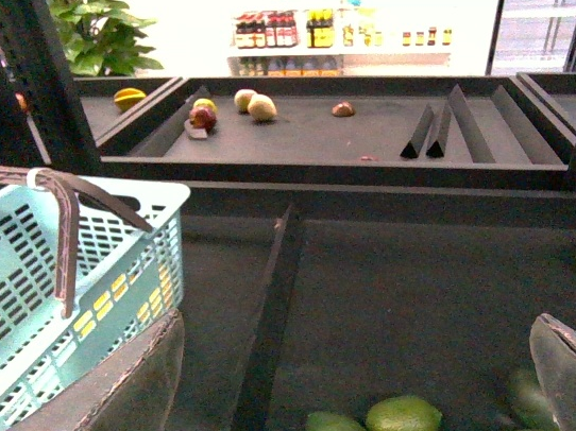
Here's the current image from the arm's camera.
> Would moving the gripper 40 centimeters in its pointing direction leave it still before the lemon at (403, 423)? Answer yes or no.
no
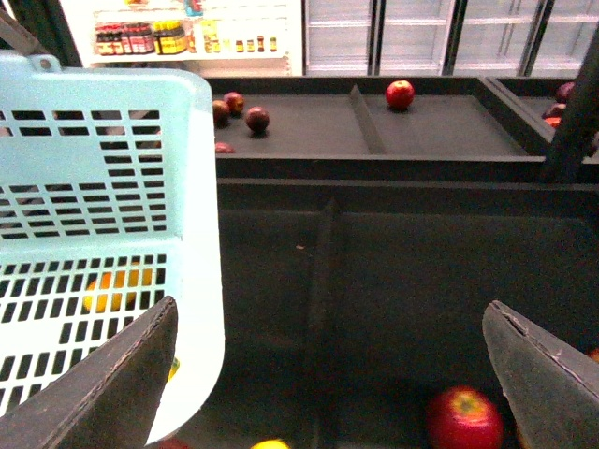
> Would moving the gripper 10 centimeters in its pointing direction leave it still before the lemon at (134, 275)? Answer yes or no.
yes
